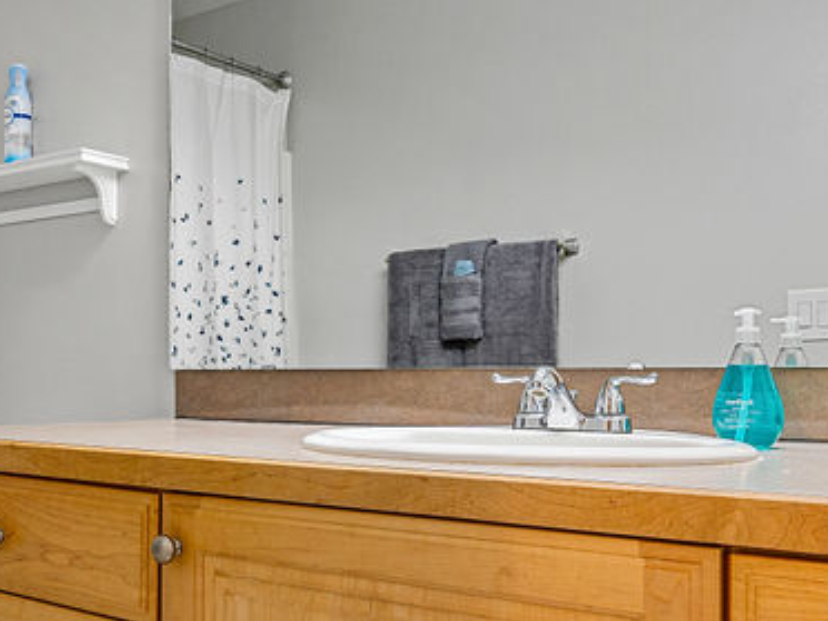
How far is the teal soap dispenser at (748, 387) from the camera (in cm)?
126.3
